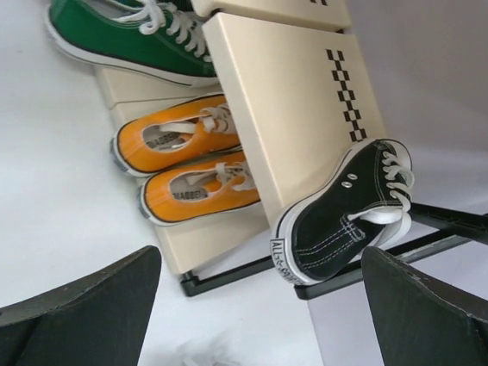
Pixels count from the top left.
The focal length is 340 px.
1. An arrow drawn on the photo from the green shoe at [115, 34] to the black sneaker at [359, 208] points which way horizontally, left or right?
right
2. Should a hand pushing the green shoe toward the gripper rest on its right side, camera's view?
no
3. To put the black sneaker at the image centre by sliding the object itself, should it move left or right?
left
